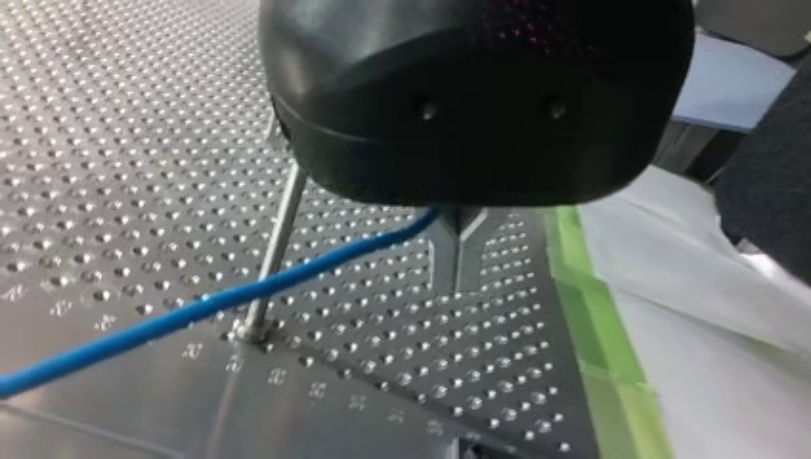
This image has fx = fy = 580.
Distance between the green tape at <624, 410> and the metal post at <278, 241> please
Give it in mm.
approx. 230 mm

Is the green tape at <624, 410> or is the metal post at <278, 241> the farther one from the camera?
the green tape

